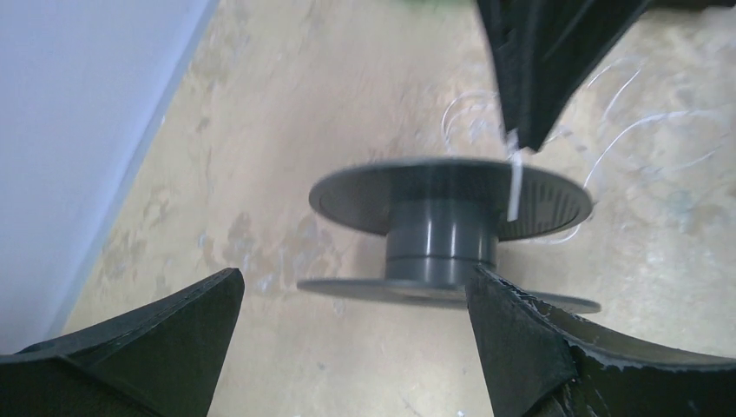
[request] Quick check: how far is pixel column 580, row 274 from pixel column 326, row 122? Use m. A rough figure will do.
[reply] It comes to 0.32 metres.
[request] Taking 0.29 metres as the threshold, is pixel column 326, row 122 beyond it from the camera?
[reply] Yes
[request] For this image, determine the depth of pixel column 517, row 192. Use m. A rough figure will do.
[reply] Looks like 0.20 metres.
[request] how far away is pixel column 580, row 274 from the camera in this shot
Use m. A rough figure will do.
[reply] The camera is 0.34 metres from pixel column 580, row 274.
